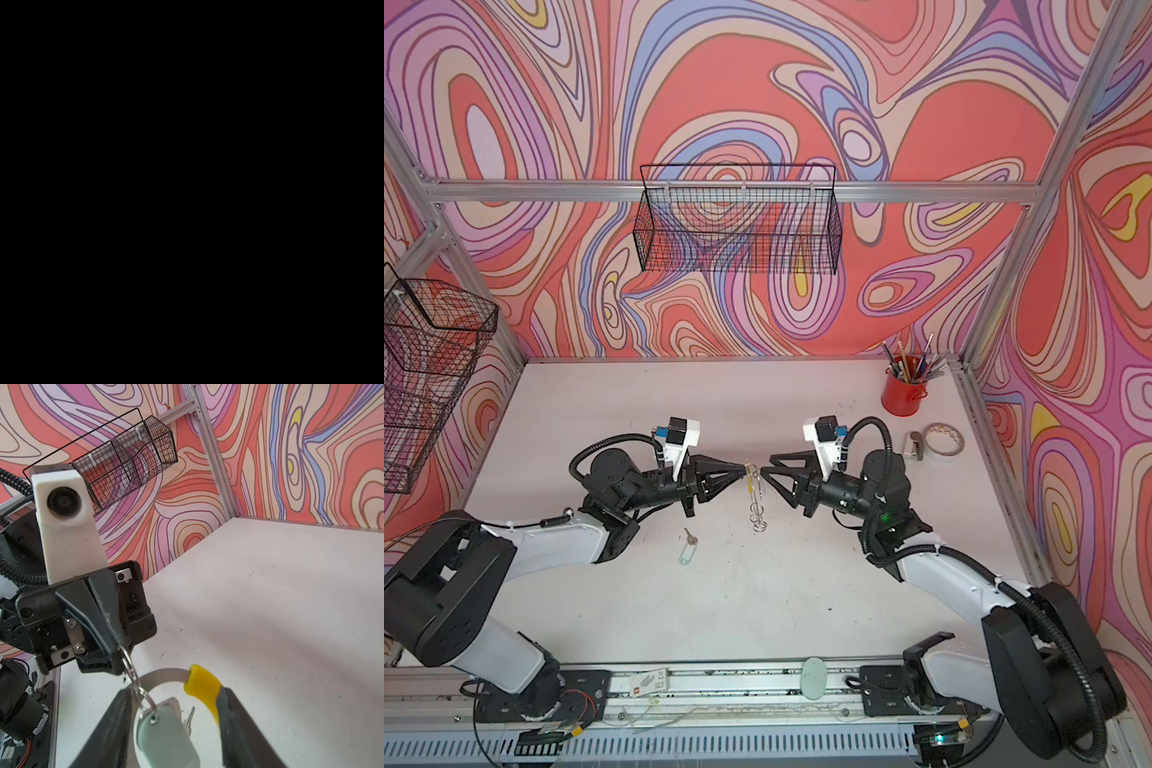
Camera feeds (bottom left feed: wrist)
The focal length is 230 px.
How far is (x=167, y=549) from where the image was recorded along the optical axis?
0.809 meters

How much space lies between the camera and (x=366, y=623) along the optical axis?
0.344m

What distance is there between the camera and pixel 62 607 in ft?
0.496

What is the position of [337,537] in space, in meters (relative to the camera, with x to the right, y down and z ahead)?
(0.313, -0.079, 0.519)

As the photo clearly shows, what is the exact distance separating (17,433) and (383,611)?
834mm

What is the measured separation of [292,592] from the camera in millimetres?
444

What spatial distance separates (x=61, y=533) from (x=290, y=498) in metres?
0.636

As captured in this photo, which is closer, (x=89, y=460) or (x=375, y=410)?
(x=375, y=410)

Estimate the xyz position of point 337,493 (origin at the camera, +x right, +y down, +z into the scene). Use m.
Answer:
(0.328, -0.176, 0.544)

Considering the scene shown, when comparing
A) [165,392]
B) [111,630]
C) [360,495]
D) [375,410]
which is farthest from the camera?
[165,392]

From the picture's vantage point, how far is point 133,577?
8.22 inches

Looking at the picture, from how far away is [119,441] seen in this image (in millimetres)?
618

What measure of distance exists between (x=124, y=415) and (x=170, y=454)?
18.2 cm

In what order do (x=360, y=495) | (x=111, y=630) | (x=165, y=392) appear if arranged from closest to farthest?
1. (x=111, y=630)
2. (x=360, y=495)
3. (x=165, y=392)

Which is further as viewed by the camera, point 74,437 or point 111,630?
point 74,437

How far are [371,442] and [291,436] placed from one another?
16.9 centimetres

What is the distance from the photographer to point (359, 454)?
1.546ft

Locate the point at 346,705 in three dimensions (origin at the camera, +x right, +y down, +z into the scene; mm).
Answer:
(174, 137, 276)

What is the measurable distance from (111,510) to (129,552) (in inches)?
5.53

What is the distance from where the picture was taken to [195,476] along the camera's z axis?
789mm

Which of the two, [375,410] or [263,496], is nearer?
[375,410]

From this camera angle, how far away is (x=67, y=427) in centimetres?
57.4

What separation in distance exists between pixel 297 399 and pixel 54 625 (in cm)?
61.8
